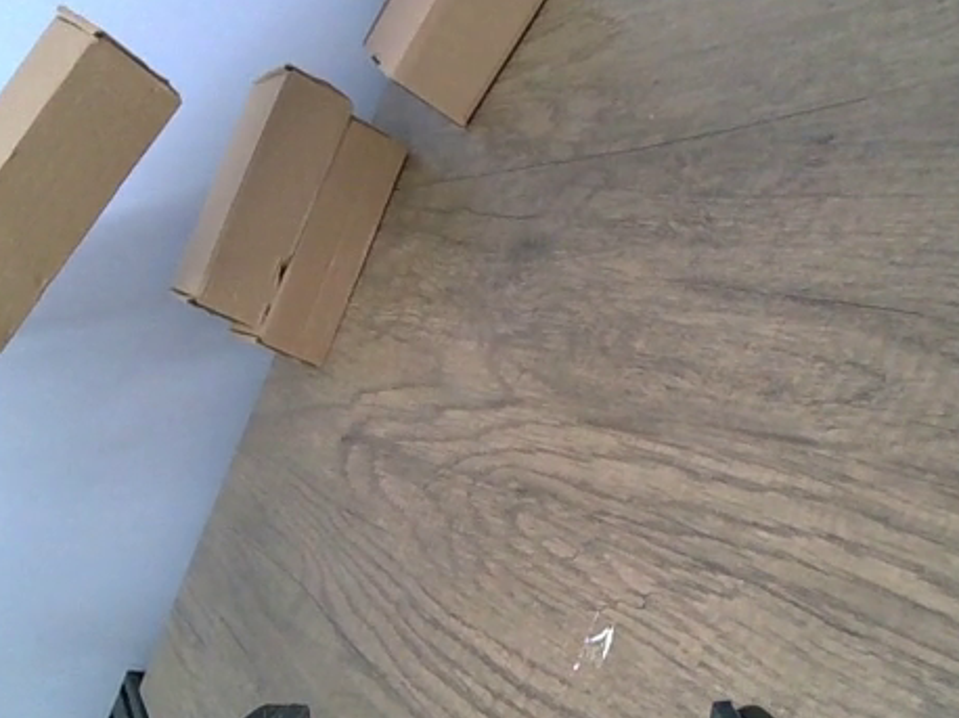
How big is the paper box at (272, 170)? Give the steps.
Real span ≈ 17.8 cm
Edges: (214, 310), (311, 78)
Span in the image = √((311 - 214)² + (310 - 78)²) = 251 px
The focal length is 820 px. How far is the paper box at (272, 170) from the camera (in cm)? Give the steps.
Distance from the camera = focal length × real span / span in the image = 820 × 17.8 / 251 = 58.2 cm
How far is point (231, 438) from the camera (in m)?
0.789
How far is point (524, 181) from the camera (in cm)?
47.0
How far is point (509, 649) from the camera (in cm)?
34.8
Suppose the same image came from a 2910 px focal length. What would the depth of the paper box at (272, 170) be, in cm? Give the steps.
Distance from the camera = focal length × real span / span in the image = 2910 × 17.8 / 251 = 206.4 cm
